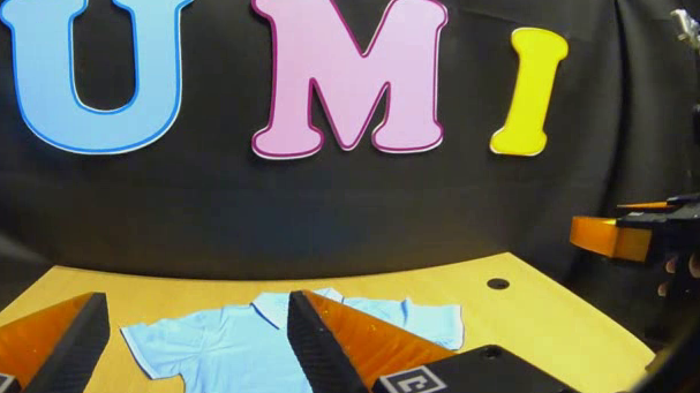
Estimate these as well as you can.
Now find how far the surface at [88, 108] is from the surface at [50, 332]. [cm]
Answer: approximately 50.7 cm
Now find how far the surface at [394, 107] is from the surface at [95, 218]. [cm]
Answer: approximately 57.1 cm
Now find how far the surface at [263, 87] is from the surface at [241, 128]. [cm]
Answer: approximately 8.1 cm
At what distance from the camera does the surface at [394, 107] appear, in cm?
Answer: approximately 62.4 cm
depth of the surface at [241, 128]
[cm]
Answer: approximately 54.8 cm
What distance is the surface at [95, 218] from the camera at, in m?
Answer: approximately 0.546 m
